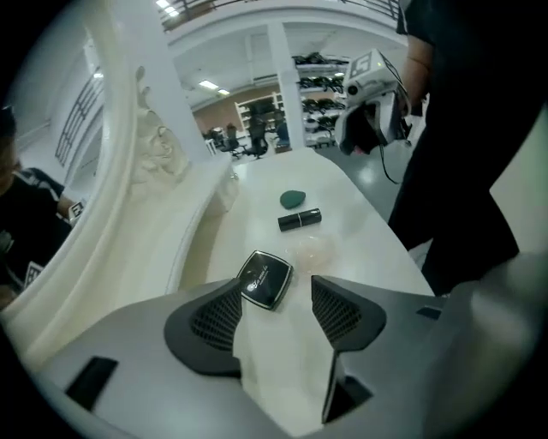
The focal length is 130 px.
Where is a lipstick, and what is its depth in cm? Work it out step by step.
Position in the image: (300, 220)
Opposite edges: (278, 225), (320, 214)
Size in the image = sqrt((320 - 278)^2 + (225 - 214)^2) = 43 px
True size: about 7.4 cm
Distance from the camera = focal length * true size / size in the image = 130 * 7.4 / 43 = 22.4 cm
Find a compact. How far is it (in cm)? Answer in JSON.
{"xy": [266, 279], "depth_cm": 15.6}
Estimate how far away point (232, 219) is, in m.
0.28
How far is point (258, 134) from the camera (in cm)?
247.7
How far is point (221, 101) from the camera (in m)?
3.28
